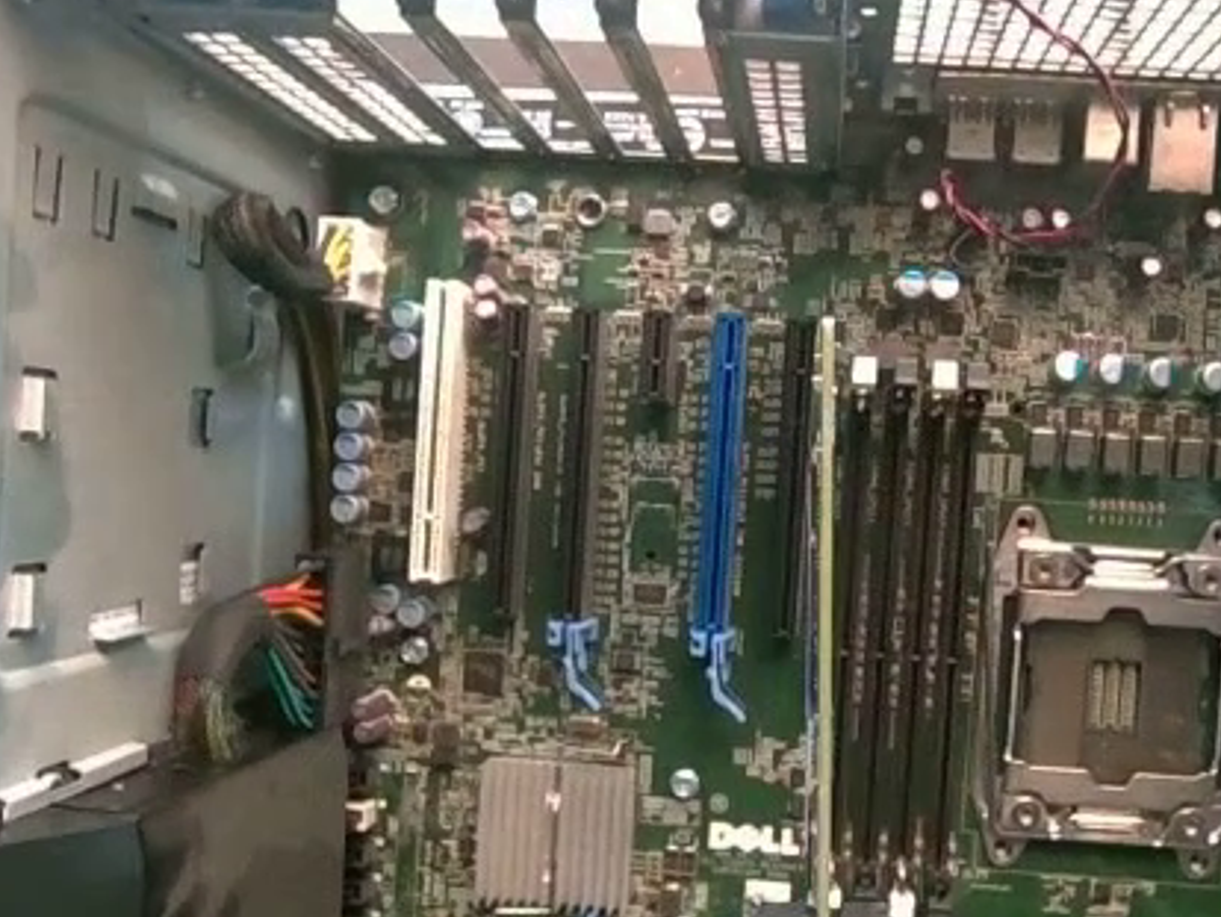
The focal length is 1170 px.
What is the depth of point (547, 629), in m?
0.328
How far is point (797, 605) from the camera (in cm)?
33.3
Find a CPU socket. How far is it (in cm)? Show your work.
Position in the image: (1119, 741)
Endpoints: (1106, 841), (1126, 550)
Apparent size = √((1126 - 1106)² + (841 - 550)²) = 292 px
Real size ≈ 8.3 cm
Depth = focal length · real size / apparent size = 1170 · 8.3 / 292 = 33.3 cm
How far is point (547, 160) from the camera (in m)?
0.339
